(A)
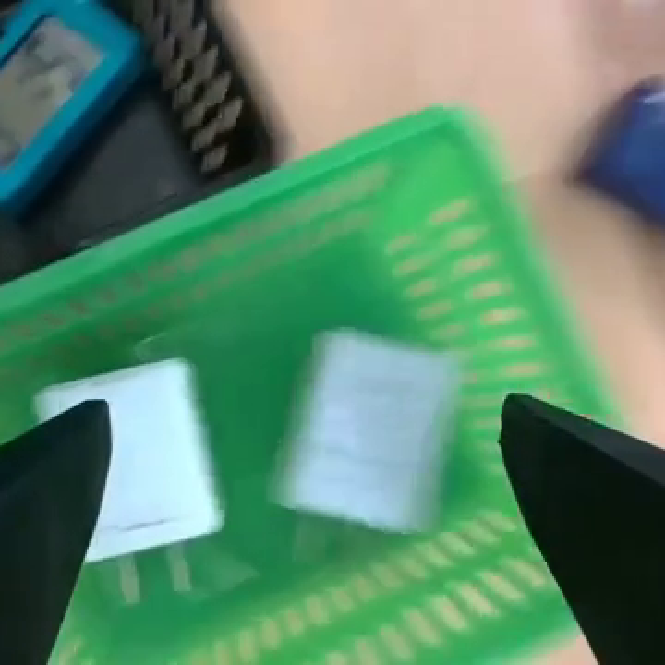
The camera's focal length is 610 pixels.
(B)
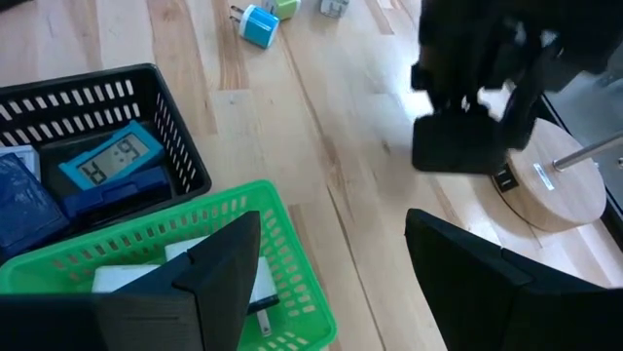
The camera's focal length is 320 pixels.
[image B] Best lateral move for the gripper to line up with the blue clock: left.
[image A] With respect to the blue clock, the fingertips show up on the right side of the frame.
